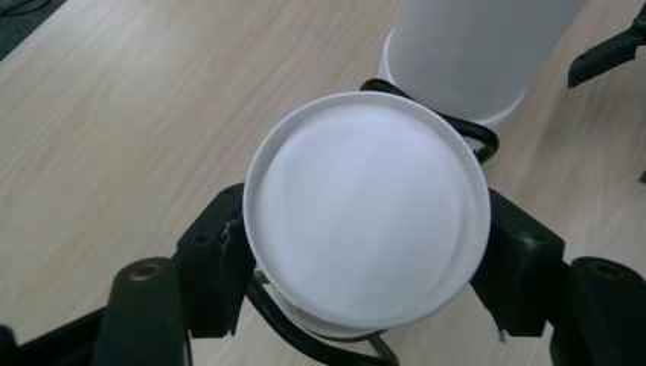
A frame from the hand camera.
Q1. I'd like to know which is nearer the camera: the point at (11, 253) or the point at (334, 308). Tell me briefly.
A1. The nearer one is the point at (334, 308).

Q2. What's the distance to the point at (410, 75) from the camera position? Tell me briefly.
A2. The point at (410, 75) sits about 152 mm away.

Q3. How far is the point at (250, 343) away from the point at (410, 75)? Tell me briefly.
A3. Approximately 204 mm.

